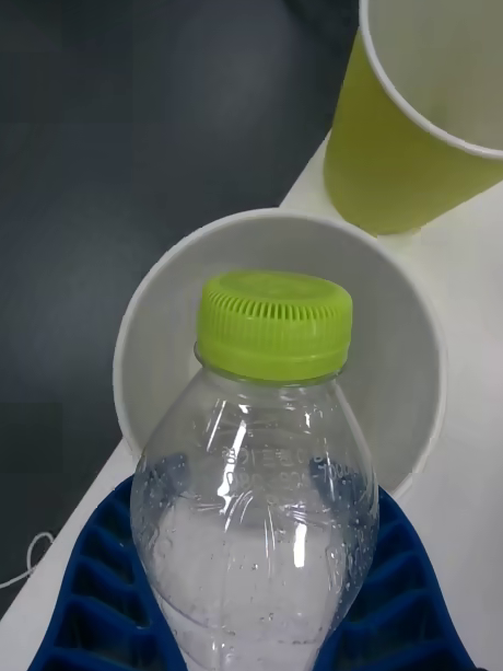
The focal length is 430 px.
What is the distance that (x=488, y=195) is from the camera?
0.537 meters

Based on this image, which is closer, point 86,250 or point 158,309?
point 158,309

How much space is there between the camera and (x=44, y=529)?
1221 millimetres

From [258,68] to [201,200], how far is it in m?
0.475

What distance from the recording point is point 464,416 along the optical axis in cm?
50.2

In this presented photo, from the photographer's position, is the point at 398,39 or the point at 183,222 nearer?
the point at 398,39

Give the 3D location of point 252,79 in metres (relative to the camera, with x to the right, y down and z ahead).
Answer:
(0.002, -0.818, 1.363)

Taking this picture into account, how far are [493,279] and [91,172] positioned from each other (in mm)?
1218

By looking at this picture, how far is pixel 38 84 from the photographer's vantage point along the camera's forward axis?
53.72 inches

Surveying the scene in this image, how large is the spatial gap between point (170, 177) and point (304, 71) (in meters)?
0.557

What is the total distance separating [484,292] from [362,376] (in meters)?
0.243

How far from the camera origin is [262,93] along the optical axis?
1.360m

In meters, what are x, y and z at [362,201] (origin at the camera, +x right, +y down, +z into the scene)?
(0.117, -0.140, 0.451)

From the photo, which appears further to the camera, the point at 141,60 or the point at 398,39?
the point at 141,60

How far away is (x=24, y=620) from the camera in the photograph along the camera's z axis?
44.8cm

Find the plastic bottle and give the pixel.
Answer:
[260,475]

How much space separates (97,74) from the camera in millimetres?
1366

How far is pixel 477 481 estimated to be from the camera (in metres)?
0.494
